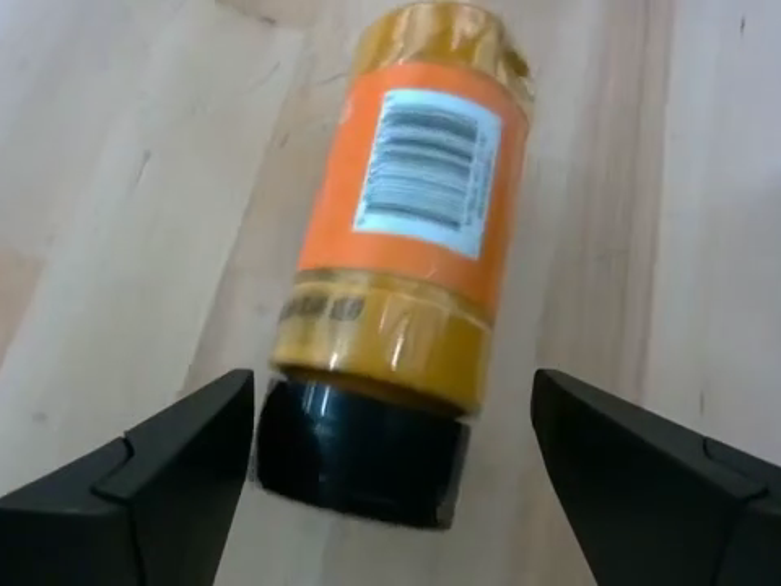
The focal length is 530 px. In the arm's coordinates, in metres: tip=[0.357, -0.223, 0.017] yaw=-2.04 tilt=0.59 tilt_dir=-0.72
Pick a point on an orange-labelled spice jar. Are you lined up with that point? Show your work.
Orange-labelled spice jar: pixel (405, 279)
Where the gripper would land: (398, 390)
Error right in the image: about -0.002 m
Error up in the image: about 0.020 m
Image right, in the arm's axes = (cos(yaw), sin(yaw)) = (cos(-2.04), sin(-2.04)) = (-0.452, -0.892)
Image up, in the arm's axes = (-sin(yaw), cos(yaw)) = (0.892, -0.452)
Move = error right * image right + error up * image up = -0.002 * (-0.452, -0.892) + 0.020 * (0.892, -0.452) = (0.019, -0.007) m
Goal = tip + move = (0.357, -0.223) + (0.019, -0.007) = (0.376, -0.230) m
Distance to move = sqrt(0.019^2 + (-0.007)^2) = 0.02025 m
Lined up (within 0.02 m)? 0.02025 >= 0.02, so no
